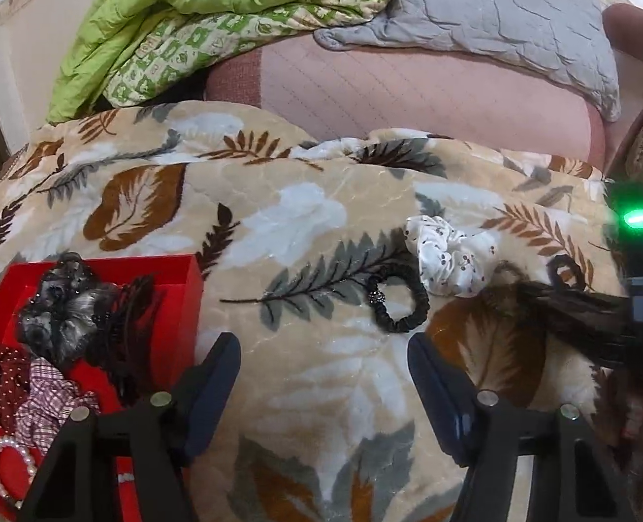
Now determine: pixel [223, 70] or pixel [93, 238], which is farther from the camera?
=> pixel [223, 70]
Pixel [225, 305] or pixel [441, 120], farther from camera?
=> pixel [441, 120]
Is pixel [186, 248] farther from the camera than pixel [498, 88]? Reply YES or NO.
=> NO
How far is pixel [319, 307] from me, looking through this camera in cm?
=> 23.4 cm
